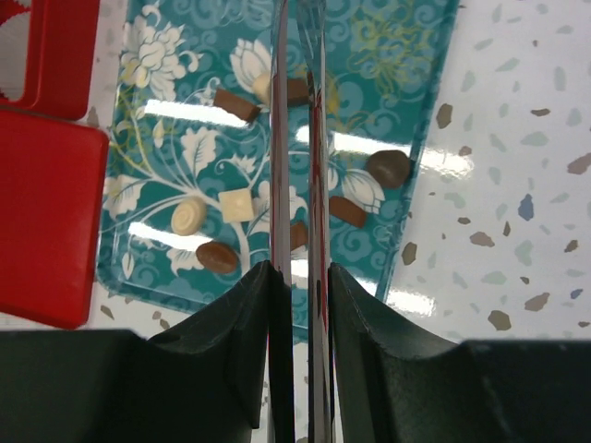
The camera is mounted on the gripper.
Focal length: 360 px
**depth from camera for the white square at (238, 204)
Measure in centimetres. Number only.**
31.0

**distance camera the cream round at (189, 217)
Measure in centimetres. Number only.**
31.9

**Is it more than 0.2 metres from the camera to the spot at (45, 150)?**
yep

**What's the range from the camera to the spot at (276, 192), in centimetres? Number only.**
14.9

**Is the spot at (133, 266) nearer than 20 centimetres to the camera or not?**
nope

